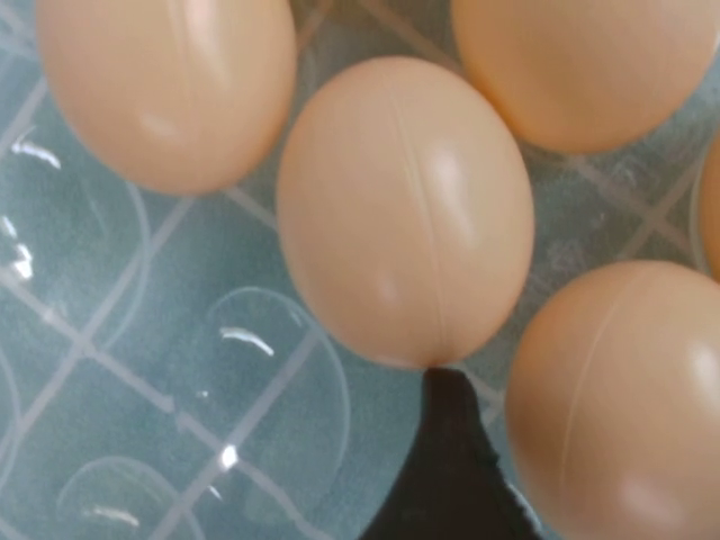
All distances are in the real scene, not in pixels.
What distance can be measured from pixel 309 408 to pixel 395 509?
0.088 meters

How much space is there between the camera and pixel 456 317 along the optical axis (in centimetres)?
11.4

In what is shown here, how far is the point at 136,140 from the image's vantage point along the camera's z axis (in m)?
0.117

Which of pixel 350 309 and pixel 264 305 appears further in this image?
pixel 264 305

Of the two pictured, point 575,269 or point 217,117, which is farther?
point 575,269

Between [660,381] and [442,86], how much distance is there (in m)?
0.059

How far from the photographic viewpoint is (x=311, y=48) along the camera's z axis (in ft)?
0.492

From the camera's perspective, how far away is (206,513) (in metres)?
0.162

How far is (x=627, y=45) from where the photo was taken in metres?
0.107

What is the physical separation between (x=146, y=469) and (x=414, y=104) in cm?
10.7

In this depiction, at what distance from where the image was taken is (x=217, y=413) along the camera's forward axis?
0.159 meters

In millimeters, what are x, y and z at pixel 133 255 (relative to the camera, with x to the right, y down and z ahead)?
(-52, -5, 157)

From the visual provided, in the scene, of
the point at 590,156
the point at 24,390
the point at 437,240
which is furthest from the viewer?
the point at 24,390

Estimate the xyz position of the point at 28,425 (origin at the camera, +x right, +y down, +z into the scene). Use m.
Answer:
(-0.080, 0.036, 0.165)

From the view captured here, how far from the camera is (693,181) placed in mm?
142

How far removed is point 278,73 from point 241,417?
0.260 feet

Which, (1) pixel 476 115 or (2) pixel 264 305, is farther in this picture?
(2) pixel 264 305

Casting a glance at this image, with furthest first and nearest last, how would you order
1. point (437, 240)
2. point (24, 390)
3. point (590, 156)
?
point (24, 390) → point (590, 156) → point (437, 240)

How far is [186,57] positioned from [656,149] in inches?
3.72

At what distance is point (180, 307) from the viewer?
0.157 metres

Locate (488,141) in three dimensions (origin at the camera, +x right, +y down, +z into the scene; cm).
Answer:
(2.1, -2.3, 11.4)

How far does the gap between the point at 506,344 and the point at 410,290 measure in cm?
4.6

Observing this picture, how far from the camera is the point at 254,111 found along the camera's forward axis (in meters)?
0.119
